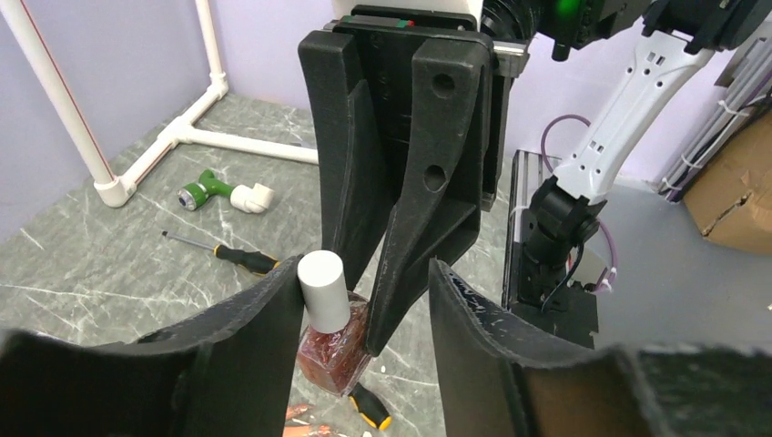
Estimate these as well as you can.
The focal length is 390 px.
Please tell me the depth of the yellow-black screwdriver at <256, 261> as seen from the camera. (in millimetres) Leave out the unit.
538
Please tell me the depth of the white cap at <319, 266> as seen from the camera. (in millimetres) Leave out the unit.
134
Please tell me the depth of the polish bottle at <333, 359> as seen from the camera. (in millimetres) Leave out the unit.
153
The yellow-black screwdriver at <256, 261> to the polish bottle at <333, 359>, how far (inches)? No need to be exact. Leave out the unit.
16
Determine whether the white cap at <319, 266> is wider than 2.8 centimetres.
no
